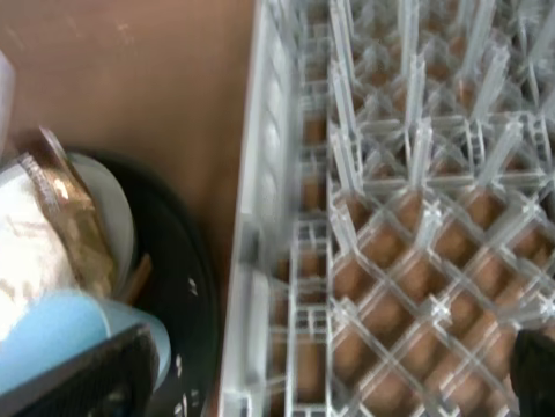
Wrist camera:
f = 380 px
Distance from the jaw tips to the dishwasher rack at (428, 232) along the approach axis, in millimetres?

Around 148 mm to go.

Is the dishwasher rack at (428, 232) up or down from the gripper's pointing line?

It's down in the gripper's frame.

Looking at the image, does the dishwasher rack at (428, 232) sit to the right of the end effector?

yep

